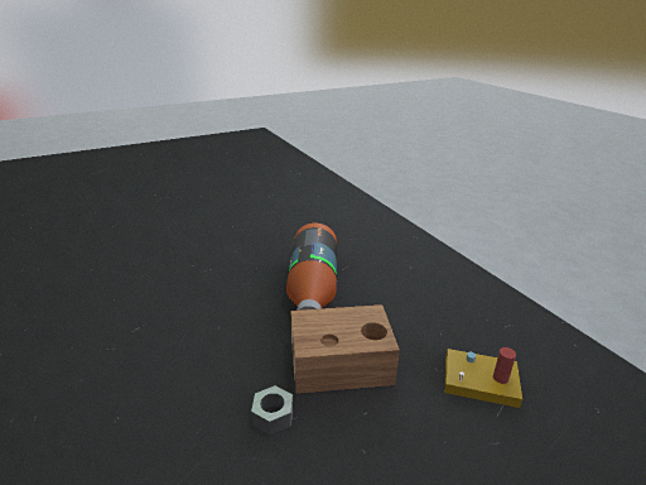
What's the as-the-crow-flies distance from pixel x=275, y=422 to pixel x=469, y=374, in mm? 218
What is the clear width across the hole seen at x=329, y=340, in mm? 20
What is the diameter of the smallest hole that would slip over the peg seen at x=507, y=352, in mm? 17
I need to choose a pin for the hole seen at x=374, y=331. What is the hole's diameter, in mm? 29
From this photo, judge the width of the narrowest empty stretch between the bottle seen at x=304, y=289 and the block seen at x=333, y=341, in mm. 8
